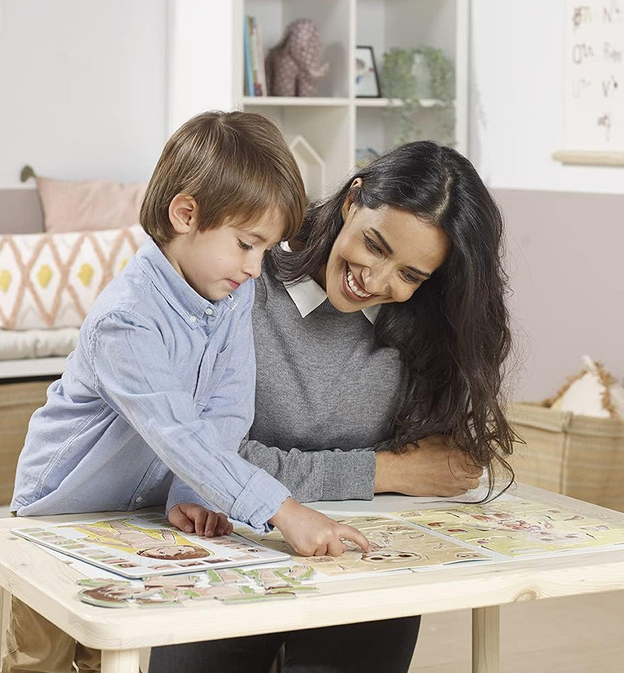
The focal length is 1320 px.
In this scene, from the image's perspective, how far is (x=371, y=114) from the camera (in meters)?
4.63

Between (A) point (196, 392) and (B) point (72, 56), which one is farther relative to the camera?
(B) point (72, 56)

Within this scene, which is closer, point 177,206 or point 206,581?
point 206,581

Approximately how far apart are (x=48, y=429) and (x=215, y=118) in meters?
0.42

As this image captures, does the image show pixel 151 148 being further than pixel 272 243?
Yes

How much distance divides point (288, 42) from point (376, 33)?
485 millimetres

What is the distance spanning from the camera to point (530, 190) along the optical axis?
162 inches

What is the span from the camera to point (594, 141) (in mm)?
3841

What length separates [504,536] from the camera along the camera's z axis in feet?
4.88

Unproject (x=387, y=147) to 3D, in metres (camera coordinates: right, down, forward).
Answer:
(0.26, -0.65, 4.55)

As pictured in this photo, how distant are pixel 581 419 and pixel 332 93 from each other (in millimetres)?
1497

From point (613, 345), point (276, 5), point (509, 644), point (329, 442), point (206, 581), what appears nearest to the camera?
point (206, 581)

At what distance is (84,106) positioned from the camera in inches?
170

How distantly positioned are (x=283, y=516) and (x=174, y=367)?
23 centimetres

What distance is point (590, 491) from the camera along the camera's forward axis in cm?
360

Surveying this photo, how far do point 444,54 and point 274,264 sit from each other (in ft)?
8.87

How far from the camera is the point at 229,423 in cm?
161

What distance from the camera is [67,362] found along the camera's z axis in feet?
5.41

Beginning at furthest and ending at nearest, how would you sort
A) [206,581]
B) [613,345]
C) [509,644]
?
[613,345] > [509,644] > [206,581]

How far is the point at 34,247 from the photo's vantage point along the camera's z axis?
158 inches

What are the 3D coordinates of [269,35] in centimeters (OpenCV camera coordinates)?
(-14, -102, 447)

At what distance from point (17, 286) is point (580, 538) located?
2762mm

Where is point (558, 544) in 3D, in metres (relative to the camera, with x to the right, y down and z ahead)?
(0.27, 0.23, 1.45)
